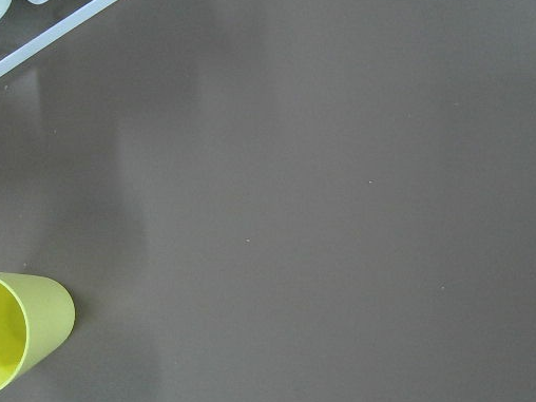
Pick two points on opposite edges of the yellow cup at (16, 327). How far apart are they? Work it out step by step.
Actual size ≈ 6.4 cm
Opposite edges: (16, 273), (16, 379)
Size in the image = 379 − 273 = 106 px
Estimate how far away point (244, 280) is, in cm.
35.9
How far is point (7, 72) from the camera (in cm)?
37.0
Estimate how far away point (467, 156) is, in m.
0.36
